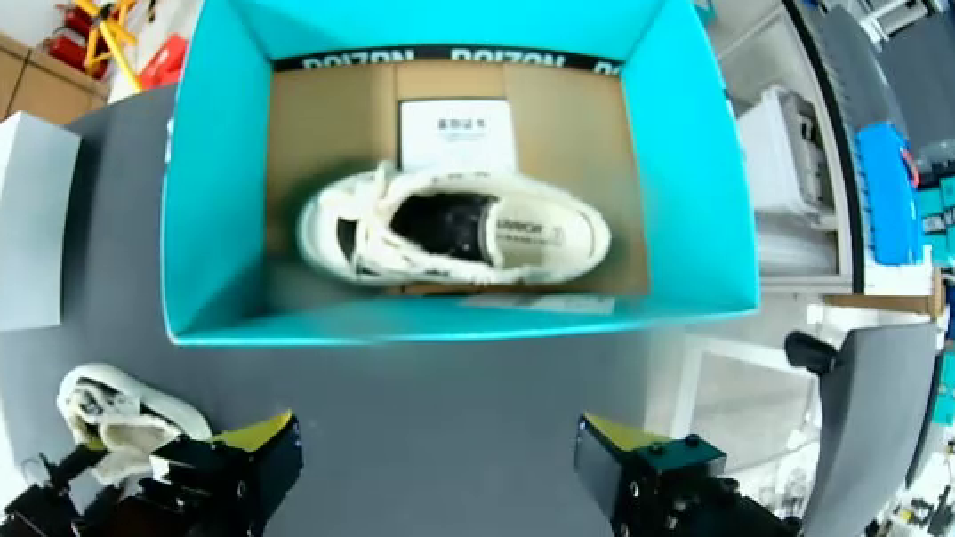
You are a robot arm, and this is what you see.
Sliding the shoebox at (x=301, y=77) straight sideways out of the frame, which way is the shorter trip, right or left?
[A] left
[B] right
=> A
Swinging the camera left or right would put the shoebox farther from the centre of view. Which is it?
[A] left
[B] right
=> B
